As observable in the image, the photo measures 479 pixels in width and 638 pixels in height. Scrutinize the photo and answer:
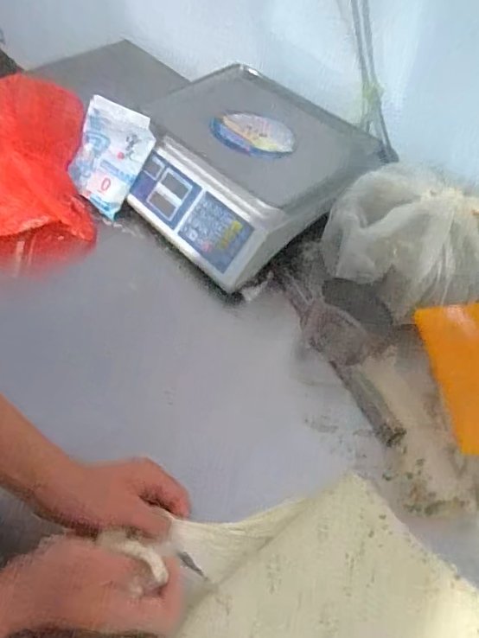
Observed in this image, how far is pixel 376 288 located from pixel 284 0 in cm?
48.1

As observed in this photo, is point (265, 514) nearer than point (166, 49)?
Yes

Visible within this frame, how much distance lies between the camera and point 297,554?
1.552 feet

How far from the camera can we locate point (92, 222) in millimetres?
800

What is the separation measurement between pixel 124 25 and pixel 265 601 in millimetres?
1043

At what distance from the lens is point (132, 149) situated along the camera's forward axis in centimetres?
81.2

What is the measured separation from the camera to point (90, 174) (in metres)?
0.836

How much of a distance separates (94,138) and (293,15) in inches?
14.49

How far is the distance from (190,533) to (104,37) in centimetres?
100.4

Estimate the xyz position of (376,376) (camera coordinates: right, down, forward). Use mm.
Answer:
(167, 70, 614)

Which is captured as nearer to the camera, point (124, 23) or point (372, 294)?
point (372, 294)

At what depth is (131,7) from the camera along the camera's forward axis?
96.4 centimetres

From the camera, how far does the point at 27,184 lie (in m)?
0.772

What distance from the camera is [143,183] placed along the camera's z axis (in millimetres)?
808

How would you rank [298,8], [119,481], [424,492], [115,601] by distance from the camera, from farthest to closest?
[298,8], [424,492], [119,481], [115,601]

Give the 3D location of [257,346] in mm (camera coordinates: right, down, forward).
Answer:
(24, 37, 679)

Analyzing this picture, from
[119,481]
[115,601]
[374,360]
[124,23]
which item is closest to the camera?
[115,601]

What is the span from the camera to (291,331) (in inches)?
26.20

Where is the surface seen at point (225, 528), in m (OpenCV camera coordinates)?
(-0.014, 0.199, 0.479)

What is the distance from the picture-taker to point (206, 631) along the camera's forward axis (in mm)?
426

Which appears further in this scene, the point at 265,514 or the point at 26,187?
the point at 26,187

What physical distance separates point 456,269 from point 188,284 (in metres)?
0.368

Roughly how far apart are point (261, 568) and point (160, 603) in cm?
9.5
